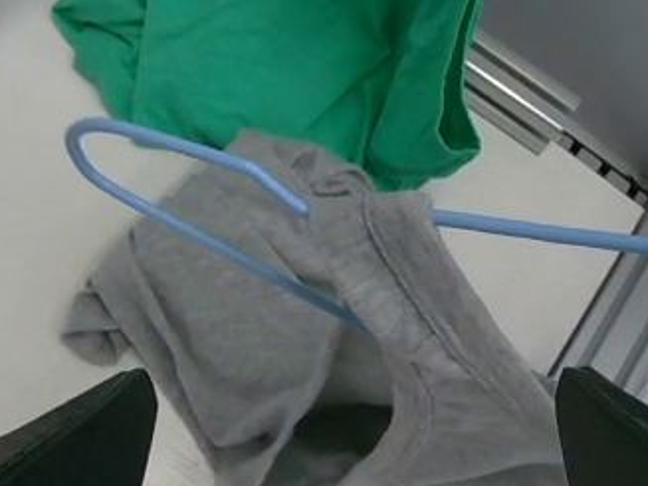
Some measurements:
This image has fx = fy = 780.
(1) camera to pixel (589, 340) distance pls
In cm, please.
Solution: 56 cm
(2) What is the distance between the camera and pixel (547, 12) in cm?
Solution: 60 cm
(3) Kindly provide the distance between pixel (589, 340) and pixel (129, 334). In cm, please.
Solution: 33 cm
